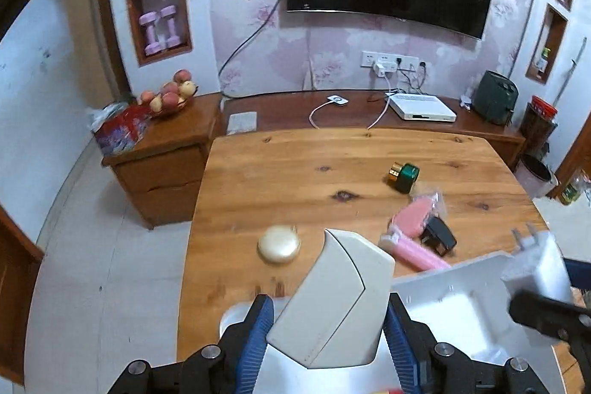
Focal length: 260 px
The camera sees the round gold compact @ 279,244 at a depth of 32.4 centimetres.
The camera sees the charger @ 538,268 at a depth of 9.7 centimetres.
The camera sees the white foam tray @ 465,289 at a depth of 30.3 centimetres.
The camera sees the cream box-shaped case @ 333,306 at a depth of 10.2 centimetres.
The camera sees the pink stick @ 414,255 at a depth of 32.4 centimetres.
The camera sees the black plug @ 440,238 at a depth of 33.5 centimetres.
